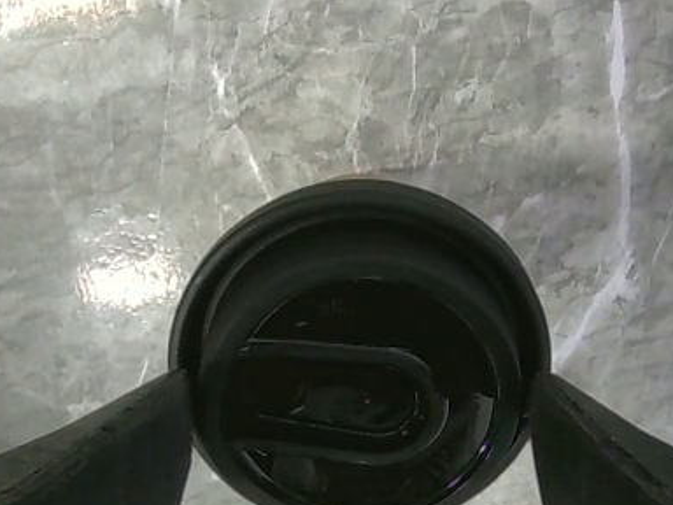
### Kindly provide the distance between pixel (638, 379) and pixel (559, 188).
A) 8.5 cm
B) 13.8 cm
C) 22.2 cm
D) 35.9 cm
A

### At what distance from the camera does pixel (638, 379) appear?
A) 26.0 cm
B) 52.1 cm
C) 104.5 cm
A

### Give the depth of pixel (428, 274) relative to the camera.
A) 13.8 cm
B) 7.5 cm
A

